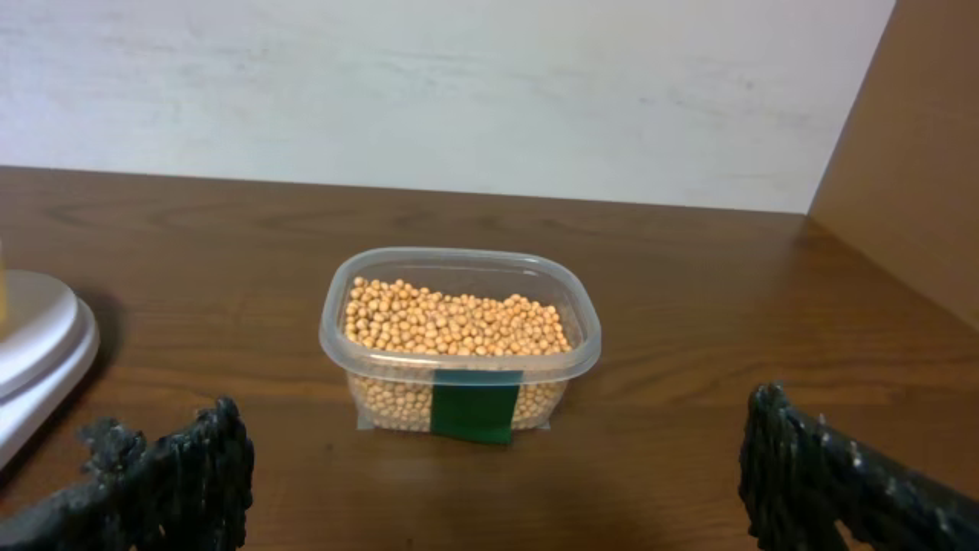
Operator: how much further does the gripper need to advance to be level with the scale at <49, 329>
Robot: 18 cm.
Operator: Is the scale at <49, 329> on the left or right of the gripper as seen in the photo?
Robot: Left.
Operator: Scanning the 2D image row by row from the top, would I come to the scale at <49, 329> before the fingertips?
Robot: Yes.
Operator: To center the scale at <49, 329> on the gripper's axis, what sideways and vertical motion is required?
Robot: Left 26 cm and down 8 cm.
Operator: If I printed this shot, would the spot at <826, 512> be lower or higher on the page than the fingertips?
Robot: Lower.
